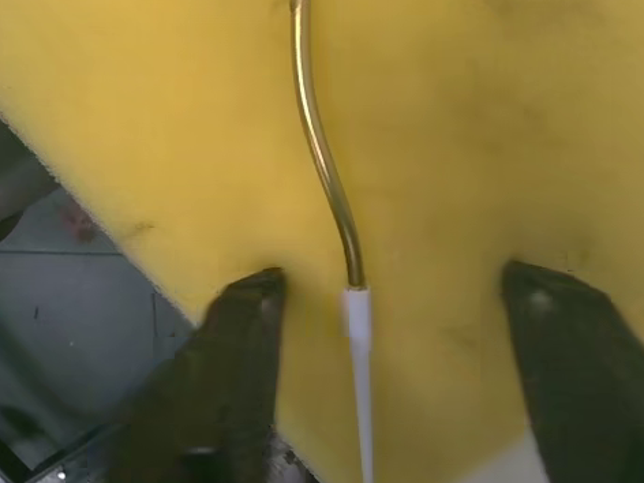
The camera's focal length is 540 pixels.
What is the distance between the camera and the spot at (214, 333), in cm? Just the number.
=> 7.5
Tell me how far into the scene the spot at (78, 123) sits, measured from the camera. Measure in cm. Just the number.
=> 9.8
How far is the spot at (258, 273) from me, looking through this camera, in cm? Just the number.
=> 10.3
